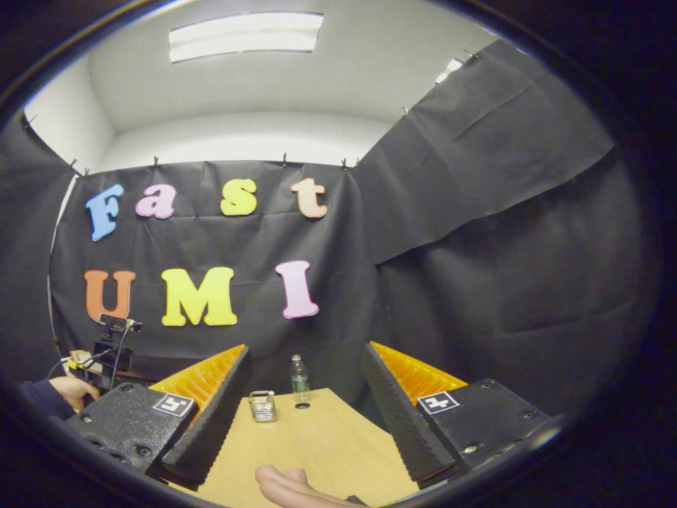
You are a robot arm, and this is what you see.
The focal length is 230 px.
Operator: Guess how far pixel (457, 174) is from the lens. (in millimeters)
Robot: About 741 millimeters
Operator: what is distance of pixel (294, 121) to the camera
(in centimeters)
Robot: About 155.5 centimeters
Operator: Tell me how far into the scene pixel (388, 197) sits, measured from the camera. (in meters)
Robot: About 1.157 meters
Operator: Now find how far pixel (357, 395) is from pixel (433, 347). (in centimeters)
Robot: About 50.2 centimeters
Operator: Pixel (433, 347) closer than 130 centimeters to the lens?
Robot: Yes
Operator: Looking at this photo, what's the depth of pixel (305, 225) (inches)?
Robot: About 48.3 inches
